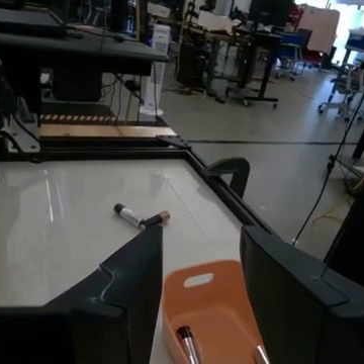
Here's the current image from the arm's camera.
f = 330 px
(1) Say how far the tool tip is from the battery at 190,351.
Solution: 22.0 cm
